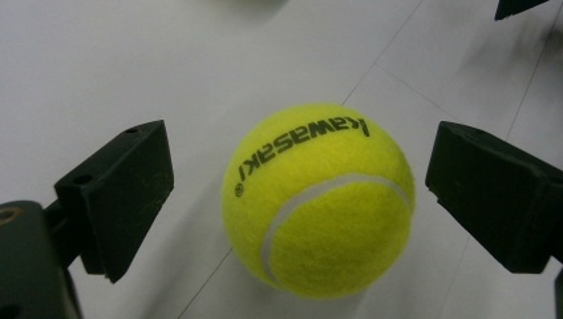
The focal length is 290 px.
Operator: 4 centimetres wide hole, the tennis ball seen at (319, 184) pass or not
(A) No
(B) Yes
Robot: A
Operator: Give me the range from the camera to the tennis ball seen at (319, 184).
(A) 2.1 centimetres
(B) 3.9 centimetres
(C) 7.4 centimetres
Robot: C
